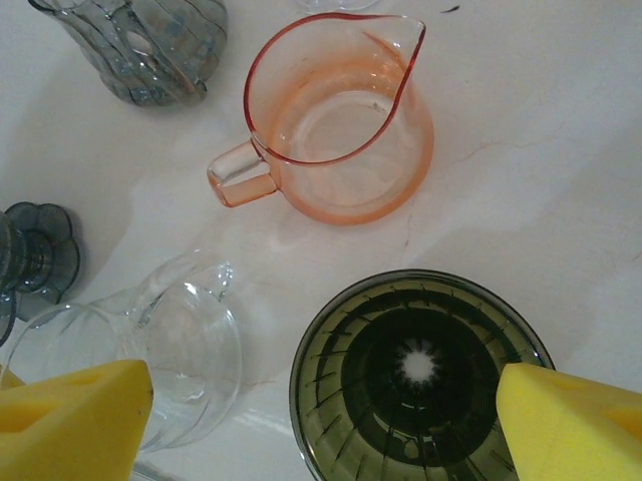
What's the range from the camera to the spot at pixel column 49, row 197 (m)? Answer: 0.321
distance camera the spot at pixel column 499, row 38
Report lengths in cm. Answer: 24.7
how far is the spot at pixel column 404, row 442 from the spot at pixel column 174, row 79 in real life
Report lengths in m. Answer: 0.234
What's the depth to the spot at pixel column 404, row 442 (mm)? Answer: 190
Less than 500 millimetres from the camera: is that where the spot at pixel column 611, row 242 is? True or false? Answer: true
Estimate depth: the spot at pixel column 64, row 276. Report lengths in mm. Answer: 294
